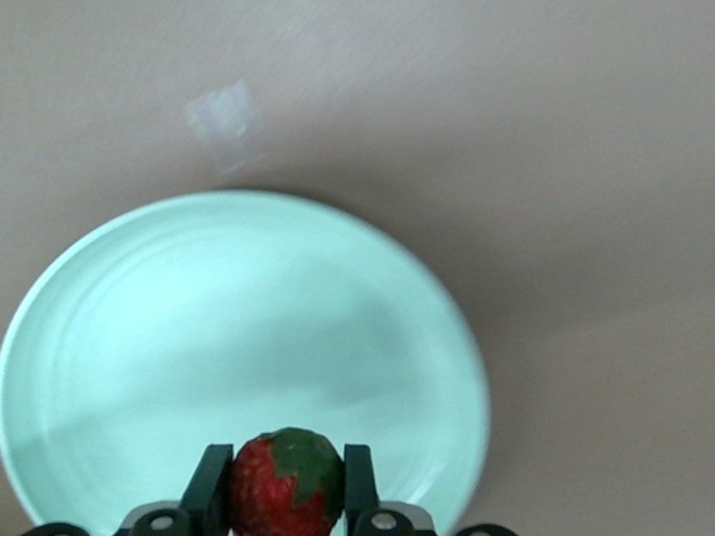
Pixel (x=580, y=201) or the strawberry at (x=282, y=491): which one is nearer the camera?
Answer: The strawberry at (x=282, y=491).
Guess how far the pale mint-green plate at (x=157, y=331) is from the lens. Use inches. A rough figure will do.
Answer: Maybe 9in.
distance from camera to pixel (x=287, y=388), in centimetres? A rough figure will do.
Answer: 24cm from the camera.
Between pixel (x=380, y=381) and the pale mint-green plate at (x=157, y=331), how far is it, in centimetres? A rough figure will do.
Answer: Somewhere around 10cm.
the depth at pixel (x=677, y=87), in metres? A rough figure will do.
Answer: I'd say 0.23m.
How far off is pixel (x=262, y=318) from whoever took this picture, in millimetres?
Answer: Close to 233mm.
